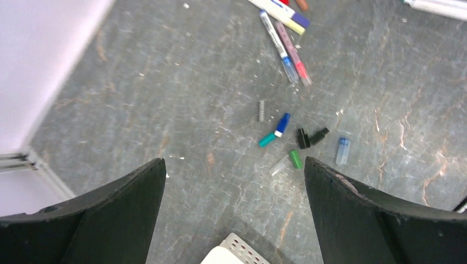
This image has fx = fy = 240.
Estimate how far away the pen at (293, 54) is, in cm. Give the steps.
True span ~ 12.0 cm
Edge pixels: (277, 21), (309, 85)
Apparent span = sqrt((309 - 277)**2 + (85 - 21)**2) = 72 px
Depth = focal length * true span / apparent span = 240 * 12.0 / 72 = 40.0 cm
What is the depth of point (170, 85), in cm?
45.5
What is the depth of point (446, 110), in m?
0.344
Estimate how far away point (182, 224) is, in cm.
45.1
